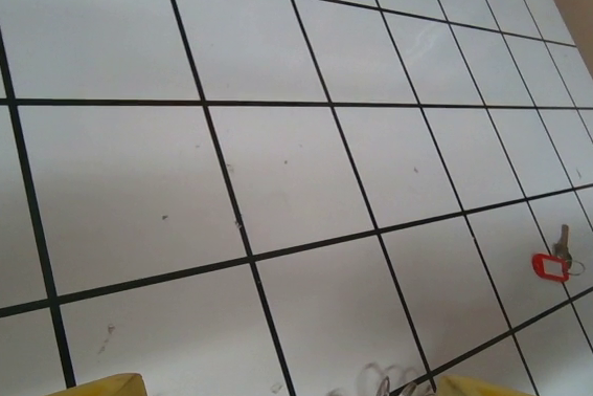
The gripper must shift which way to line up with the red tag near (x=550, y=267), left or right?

right

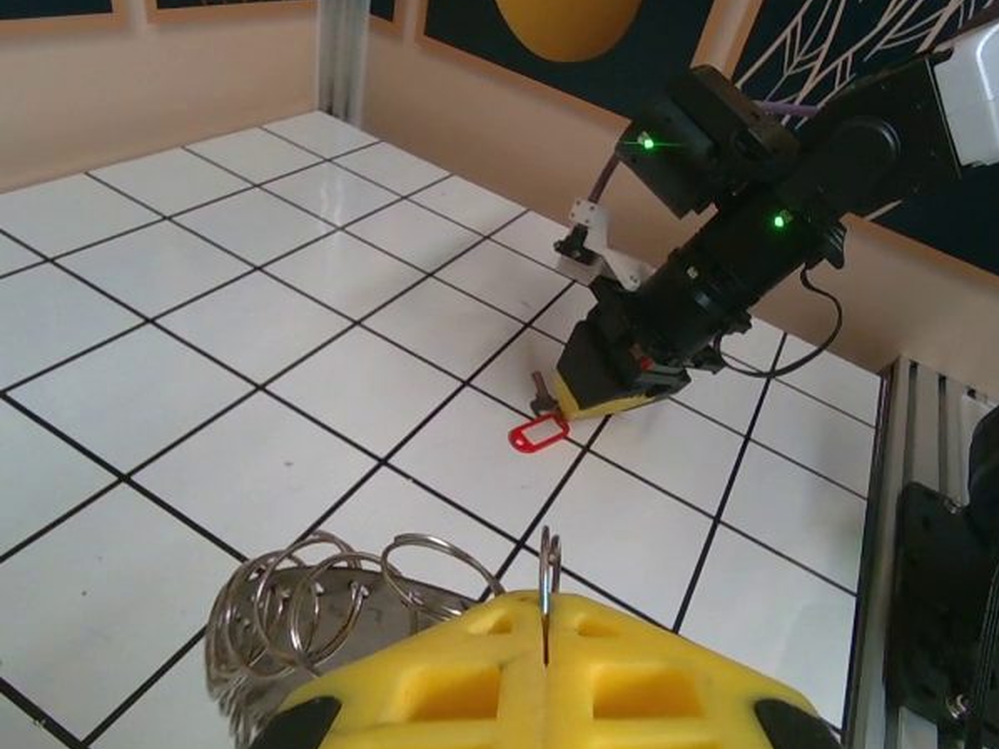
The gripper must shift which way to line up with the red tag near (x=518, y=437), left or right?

left

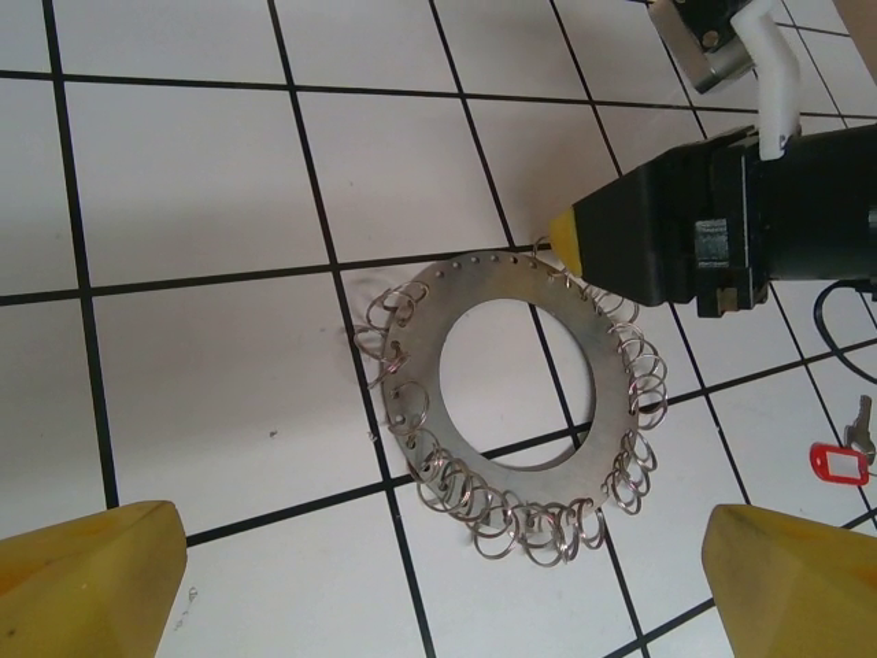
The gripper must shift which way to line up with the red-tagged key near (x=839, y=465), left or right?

right

